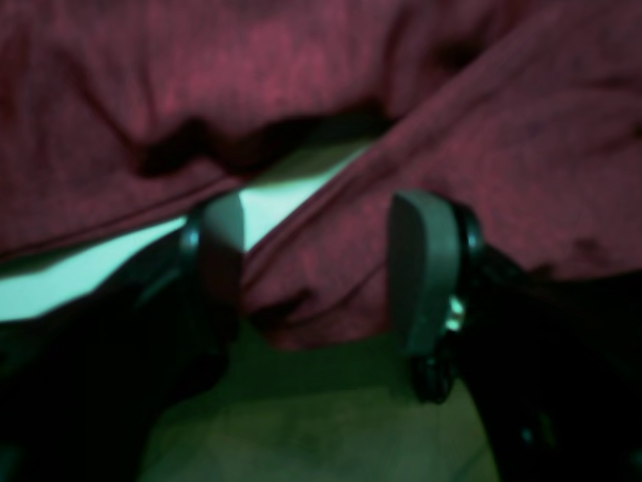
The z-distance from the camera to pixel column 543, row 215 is 10.9 centimeters.
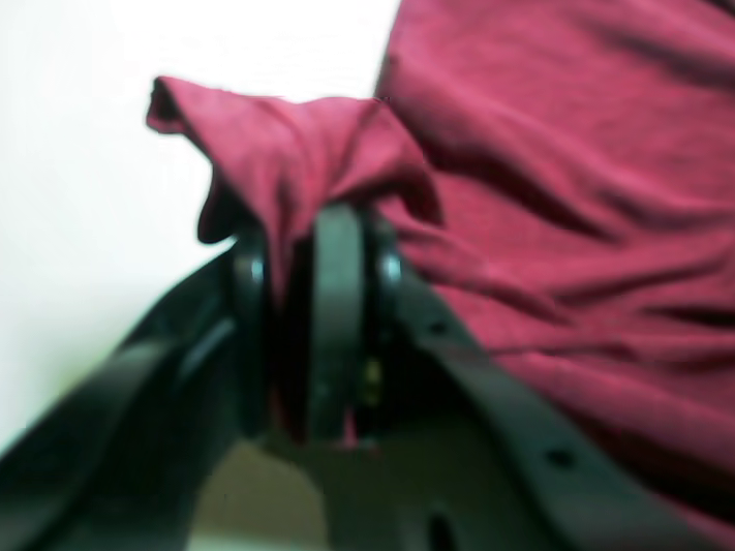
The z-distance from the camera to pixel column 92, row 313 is 19.8 centimeters.
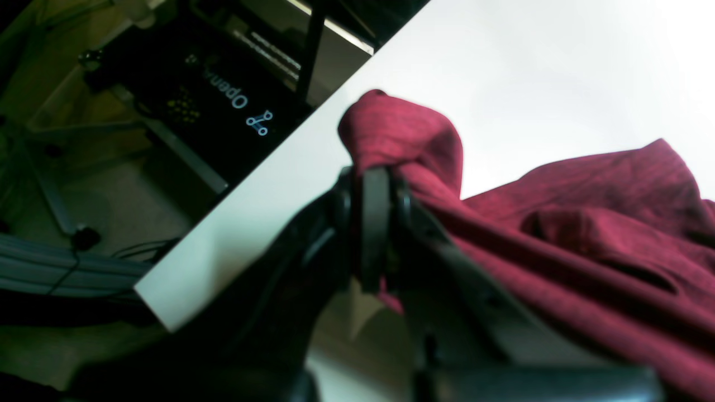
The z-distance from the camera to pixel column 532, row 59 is 23.4 centimeters.
